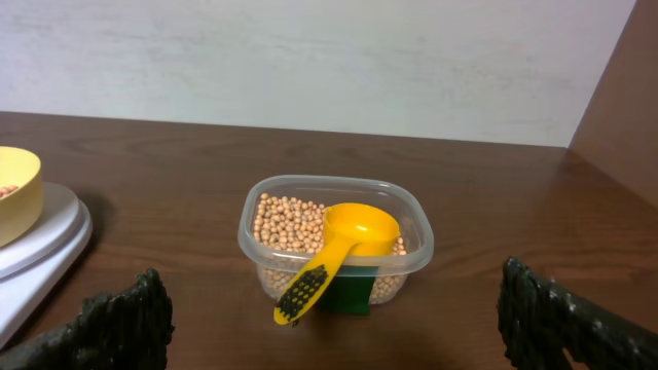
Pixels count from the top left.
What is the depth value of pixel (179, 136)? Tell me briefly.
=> Estimated at 0.549 meters.
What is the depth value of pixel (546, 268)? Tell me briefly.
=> Estimated at 0.363 meters.
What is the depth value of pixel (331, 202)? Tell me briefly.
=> Estimated at 0.341 meters.
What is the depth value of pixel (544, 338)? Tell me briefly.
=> Estimated at 0.069 meters.
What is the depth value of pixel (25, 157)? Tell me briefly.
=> Estimated at 0.293 meters.
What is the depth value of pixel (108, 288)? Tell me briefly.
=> Estimated at 0.288 meters.
